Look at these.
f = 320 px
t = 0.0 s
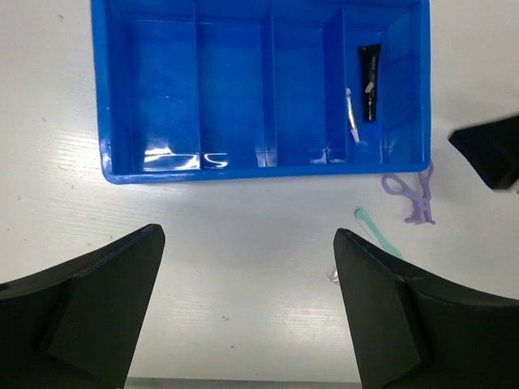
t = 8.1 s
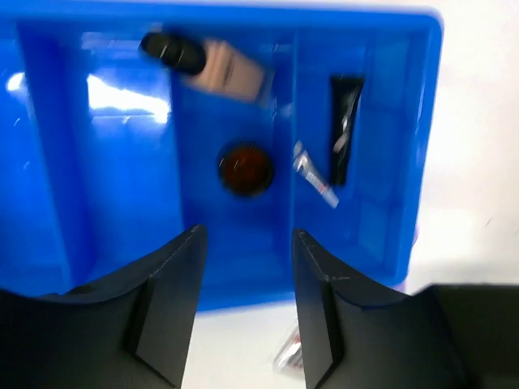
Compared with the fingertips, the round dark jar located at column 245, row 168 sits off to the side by 0.5 cm to the left.
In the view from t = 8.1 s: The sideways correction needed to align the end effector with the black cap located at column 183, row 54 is 3.8 cm to the left.
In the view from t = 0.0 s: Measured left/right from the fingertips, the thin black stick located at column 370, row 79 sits 14.6 cm to the right.
